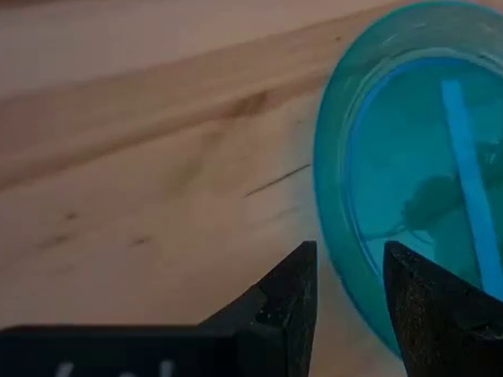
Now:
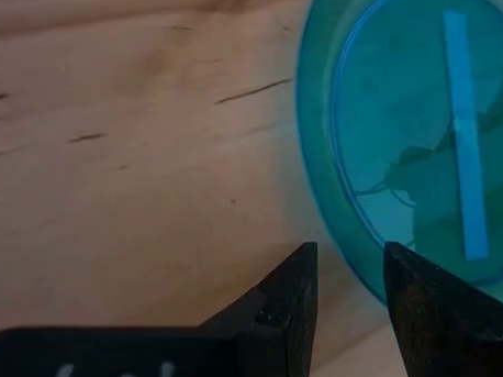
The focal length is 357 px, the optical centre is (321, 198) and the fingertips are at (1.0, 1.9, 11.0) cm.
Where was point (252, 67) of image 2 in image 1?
[273, 159]
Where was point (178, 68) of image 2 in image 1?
[212, 169]
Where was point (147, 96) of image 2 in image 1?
[188, 197]
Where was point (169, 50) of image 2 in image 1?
[203, 154]
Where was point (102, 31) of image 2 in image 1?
[148, 148]
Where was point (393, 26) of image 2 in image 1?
[395, 104]
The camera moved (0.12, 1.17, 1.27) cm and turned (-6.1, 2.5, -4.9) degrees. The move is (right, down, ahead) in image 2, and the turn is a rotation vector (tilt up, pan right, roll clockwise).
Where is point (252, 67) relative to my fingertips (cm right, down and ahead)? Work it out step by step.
In image 1: (273, 159)
Lens distortion: small
Corrected for the turn = (273, 159) rotated by (6.1, -2.5, 4.9) degrees = (261, 115)
Shift in y = 115 - 67 = 48 px
Pixels from centre = 115 - 198 = -83 px
Depth = (focal length * move down - pixels from centre * move ahead) / shift = (357 * 1.17 - (-83) * 1.27) / 48 = (417.69 - (-105.41)) / 48 = 523.1 / 48 = 10.9 cm
Right of the camera = (x - centre x) * depth / focal length = (252 - 321) * 10.9 / 357 = -2.1 cm
Down from the camera = (y - centre y) * depth / focal length = (67 - 198) * 10.9 / 357 = -4.0 cm
From the fingertips = (right, down, depth) - fingertips = (-2.1, -4.0, 10.9) - (1.0, 1.9, 11.0) = (-3.1, -5.9, -0.1) cm
Would the fingertips close on that exact spot? no
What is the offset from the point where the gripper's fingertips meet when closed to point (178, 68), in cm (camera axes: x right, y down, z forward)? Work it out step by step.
In image 1: (212, 169)
Lens distortion: small
Corrected for the turn = (212, 169) rotated by (6.1, -2.5, 4.9) degrees = (197, 119)
Shift in y = 119 - 68 = 51 px
Pixels from centre = 119 - 198 = -79 px
Depth = (focal length * move down - pixels from centre * move ahead) / shift = (357 * 1.17 - (-79) * 1.27) / 51 = (417.69 - (-100.33)) / 51 = 518.02 / 51 = 10.2 cm
Right of the camera = (x - centre x) * depth / focal length = (178 - 321) * 10.2 / 357 = -4.1 cm
Down from the camera = (y - centre y) * depth / focal length = (68 - 198) * 10.2 / 357 = -3.7 cm
From the fingertips = (right, down, depth) - fingertips = (-4.1, -3.7, 10.2) - (1.0, 1.9, 11.0) = (-5.1, -5.6, -0.8) cm
Would the fingertips close on that exact spot? no
